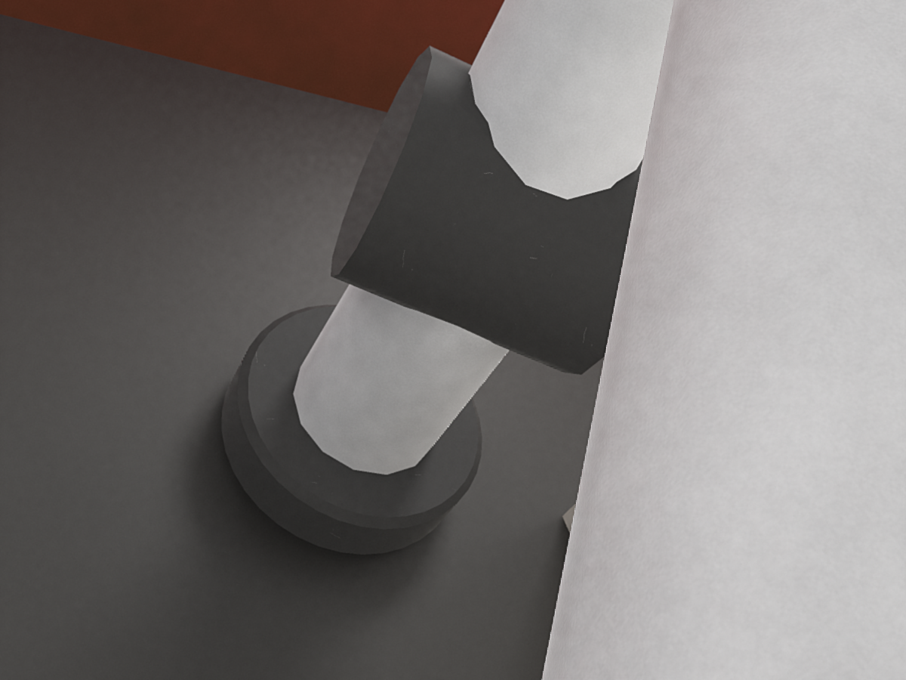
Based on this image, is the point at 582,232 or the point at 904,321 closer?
the point at 904,321

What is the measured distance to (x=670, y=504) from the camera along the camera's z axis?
0.565 ft

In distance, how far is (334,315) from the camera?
556mm

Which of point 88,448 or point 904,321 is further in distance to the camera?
point 88,448

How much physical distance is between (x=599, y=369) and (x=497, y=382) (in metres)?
0.07

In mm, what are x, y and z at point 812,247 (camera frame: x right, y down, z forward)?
(54, -14, 185)

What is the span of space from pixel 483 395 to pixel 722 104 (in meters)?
0.48

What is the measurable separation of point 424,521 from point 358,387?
8.2 centimetres

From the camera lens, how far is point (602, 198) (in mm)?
457

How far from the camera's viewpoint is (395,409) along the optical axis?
0.54 metres

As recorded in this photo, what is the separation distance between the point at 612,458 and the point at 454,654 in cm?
41.7

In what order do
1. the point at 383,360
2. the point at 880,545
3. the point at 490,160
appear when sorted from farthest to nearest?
the point at 383,360 > the point at 490,160 > the point at 880,545

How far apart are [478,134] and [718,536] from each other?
0.30 meters

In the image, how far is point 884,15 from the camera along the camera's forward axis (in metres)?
0.21

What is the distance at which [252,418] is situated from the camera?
1.869 feet

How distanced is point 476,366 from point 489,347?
1.5 cm

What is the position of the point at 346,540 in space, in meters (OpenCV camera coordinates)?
(-0.050, 0.094, 0.576)

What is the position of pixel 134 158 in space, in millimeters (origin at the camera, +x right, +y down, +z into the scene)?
(-175, -100, 677)

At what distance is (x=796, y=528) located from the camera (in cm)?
16.2

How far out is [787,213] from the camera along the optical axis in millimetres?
191

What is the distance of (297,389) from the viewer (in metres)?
0.58

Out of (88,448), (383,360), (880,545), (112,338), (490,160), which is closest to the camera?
(880,545)
